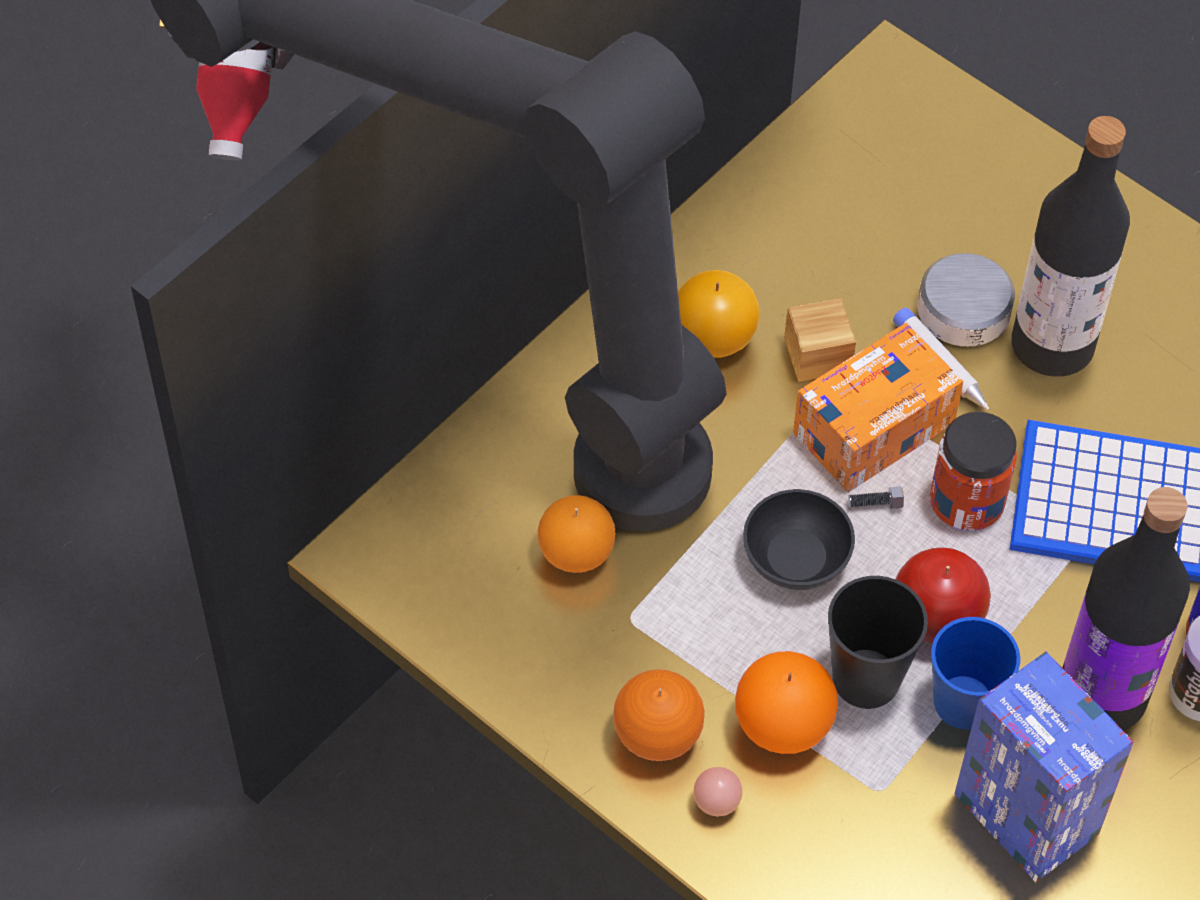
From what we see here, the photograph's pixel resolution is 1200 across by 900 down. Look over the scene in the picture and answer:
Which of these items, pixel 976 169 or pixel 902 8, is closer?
pixel 976 169

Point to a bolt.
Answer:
(879, 498)

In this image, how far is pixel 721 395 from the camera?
2350 mm

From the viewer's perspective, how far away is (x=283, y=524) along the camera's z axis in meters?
2.62

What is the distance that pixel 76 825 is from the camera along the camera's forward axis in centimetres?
294.5

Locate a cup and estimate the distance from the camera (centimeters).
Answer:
[876, 634], 234.2 centimeters

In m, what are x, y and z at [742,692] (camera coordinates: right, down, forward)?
(0.115, 0.196, 2.278)

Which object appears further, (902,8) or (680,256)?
(902,8)

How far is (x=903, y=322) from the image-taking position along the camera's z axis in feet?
8.30

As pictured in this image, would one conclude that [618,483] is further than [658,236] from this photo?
Yes

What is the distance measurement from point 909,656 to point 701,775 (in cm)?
19.3

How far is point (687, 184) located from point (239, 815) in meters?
0.81

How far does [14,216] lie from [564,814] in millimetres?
1027

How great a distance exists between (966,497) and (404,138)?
56.2 cm

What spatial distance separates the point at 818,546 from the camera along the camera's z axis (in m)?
2.42

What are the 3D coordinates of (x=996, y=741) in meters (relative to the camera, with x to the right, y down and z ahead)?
(0.306, 0.225, 2.170)

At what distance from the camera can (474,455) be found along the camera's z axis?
2.47m

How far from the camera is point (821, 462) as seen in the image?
246.2 cm

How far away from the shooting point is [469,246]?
257.9 centimetres
